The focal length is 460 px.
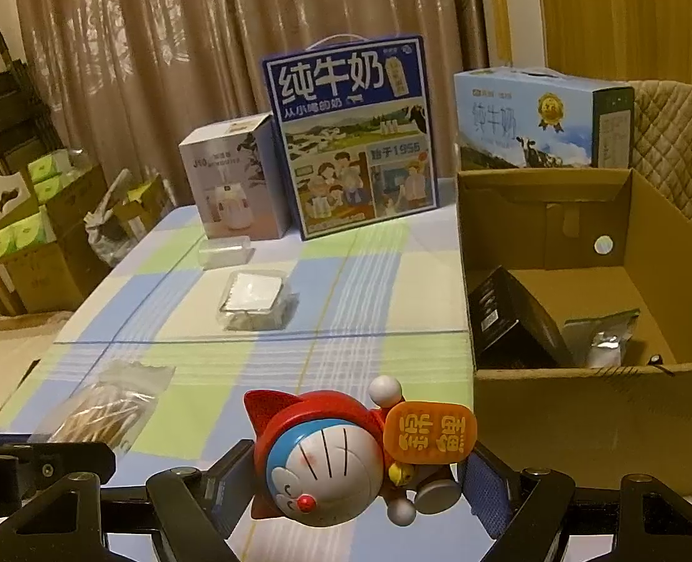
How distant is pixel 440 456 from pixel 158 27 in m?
1.856

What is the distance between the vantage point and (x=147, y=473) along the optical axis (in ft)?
1.165

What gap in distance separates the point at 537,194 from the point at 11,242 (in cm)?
134.4

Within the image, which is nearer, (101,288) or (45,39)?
(101,288)

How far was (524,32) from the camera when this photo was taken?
81.8 cm

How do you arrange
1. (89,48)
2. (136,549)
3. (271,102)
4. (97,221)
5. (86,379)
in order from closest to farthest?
1. (136,549)
2. (86,379)
3. (271,102)
4. (97,221)
5. (89,48)

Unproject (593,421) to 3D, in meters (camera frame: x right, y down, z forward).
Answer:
(0.132, 0.072, 0.216)

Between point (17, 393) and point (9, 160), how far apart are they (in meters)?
1.552

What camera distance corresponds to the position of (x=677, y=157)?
25.83 inches

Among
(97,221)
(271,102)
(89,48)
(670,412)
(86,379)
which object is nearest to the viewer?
(670,412)

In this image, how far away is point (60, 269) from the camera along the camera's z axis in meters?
1.195

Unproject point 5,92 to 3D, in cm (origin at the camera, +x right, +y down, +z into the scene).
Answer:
(-146.7, -87.4, 151.2)

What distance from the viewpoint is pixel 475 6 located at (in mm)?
1286

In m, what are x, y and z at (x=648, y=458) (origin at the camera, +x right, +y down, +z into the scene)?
(0.182, 0.101, 0.222)

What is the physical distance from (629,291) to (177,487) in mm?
515

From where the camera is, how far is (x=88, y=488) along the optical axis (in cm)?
7.4

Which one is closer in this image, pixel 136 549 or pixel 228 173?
pixel 136 549

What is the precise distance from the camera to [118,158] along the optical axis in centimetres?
177.5

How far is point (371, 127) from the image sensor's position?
63.3 cm

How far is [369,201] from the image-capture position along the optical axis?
68.8cm

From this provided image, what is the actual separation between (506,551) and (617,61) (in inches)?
33.94

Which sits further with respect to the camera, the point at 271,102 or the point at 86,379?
the point at 271,102

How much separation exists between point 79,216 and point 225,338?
3.484 ft
